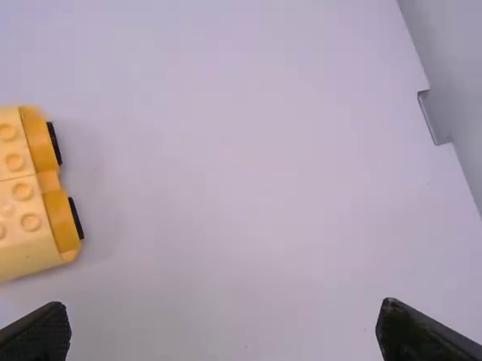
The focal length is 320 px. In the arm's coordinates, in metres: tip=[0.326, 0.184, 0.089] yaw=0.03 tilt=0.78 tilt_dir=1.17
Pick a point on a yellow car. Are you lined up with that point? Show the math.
Yellow car: pixel (10, 193)
Going straight down, the gripper lands at: (149, 297)
Error right in the picture ~ -0.078 m
Error up in the picture ~ 0.052 m
Picture right, in the arm's axes = (cos(yaw), sin(yaw)) = (cos(0.03), sin(0.03)) = (1.000, 0.030)
Picture up, in the arm's axes = (-sin(yaw), cos(yaw)) = (-0.030, 1.000)
Move = error right * picture right + error up * picture up = -0.078 * (1.000, 0.030) + 0.052 * (-0.030, 1.000) = (-0.080, 0.050) m
Goal = tip + move = (0.326, 0.184) + (-0.080, 0.050) = (0.246, 0.234) m
Length of the move = sqrt((-0.080)**2 + 0.050**2) = 0.094 m
Lined up (within 0.02 m)? 0.094 >= 0.02, so no
